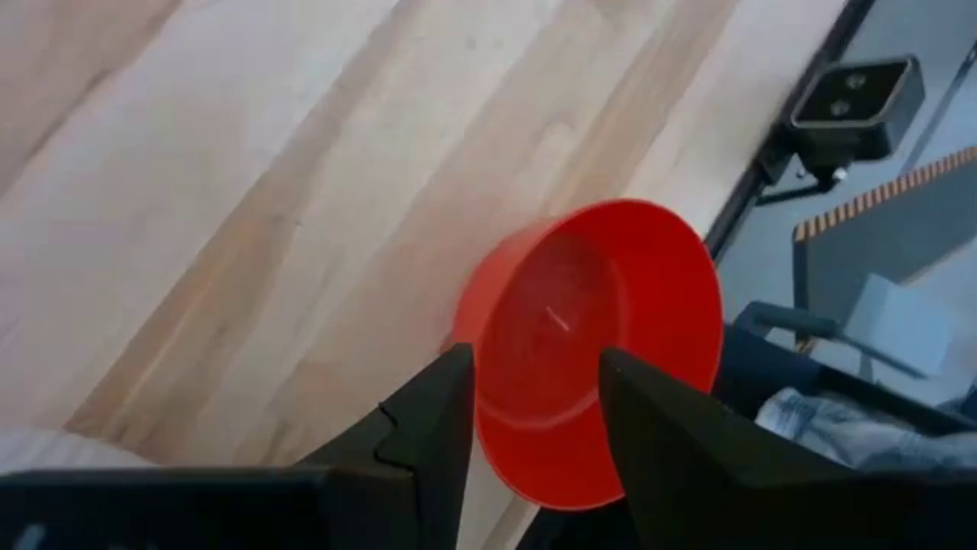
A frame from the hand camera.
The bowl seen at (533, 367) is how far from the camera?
~22.6 cm
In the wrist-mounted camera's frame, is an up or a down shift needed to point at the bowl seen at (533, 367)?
down
